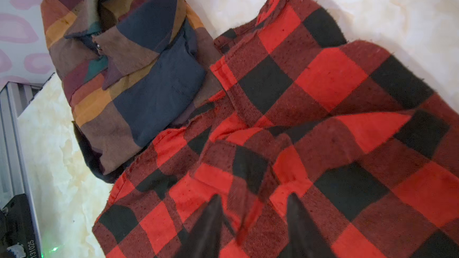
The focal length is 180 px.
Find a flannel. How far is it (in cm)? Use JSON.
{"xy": [132, 51], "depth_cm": 20.5}
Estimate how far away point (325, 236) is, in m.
0.141
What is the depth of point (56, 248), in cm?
25.8
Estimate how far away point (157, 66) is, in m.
0.204
